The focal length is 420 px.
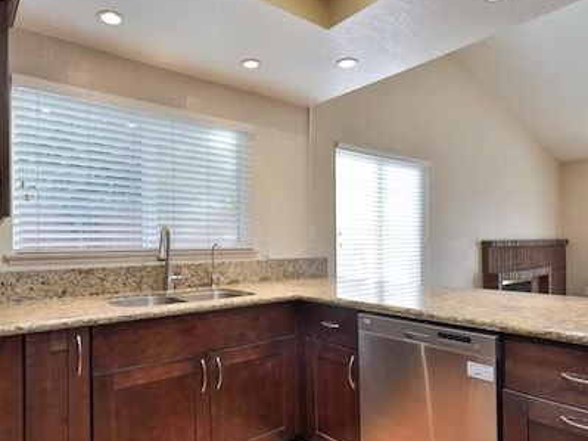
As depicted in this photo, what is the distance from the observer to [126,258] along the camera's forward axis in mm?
2337

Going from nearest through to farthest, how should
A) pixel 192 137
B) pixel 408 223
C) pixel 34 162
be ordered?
pixel 34 162
pixel 192 137
pixel 408 223

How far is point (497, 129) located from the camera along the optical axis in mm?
6009

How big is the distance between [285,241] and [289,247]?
2.5 inches

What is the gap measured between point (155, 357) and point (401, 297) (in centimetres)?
125

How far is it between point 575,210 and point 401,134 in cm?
489

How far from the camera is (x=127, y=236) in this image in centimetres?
236

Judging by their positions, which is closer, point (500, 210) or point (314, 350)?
point (314, 350)

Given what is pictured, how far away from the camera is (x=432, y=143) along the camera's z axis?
15.8 feet

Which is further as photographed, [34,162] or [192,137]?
[192,137]

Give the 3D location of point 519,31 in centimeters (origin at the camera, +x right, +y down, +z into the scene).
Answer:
(246, -206, 497)

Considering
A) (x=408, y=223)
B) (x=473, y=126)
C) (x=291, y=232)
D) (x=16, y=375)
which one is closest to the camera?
(x=16, y=375)

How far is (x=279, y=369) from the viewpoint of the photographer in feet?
7.39

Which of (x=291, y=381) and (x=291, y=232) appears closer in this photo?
(x=291, y=381)

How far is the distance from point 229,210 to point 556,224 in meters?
6.74

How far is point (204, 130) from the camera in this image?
2769 mm

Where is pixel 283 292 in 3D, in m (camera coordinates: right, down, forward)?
(-0.07, 0.42, 2.37)

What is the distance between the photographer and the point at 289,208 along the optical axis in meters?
3.24

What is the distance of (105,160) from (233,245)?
3.31 feet

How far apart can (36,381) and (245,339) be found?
97cm

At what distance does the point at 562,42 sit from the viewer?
4974mm

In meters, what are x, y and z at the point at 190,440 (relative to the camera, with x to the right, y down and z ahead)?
(-0.49, 1.04, 1.87)

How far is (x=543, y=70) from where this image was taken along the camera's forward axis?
5.51m
